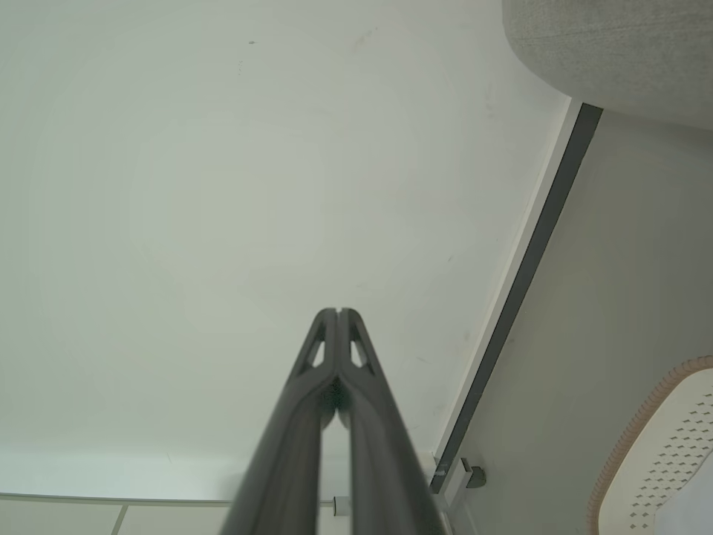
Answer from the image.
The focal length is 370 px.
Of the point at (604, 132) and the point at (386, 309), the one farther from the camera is the point at (386, 309).
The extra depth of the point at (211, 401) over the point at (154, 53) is thirty-five centimetres.
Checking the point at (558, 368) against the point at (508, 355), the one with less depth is the point at (558, 368).
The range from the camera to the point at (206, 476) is one hundred four centimetres.
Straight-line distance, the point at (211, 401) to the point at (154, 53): seventy-five centimetres.
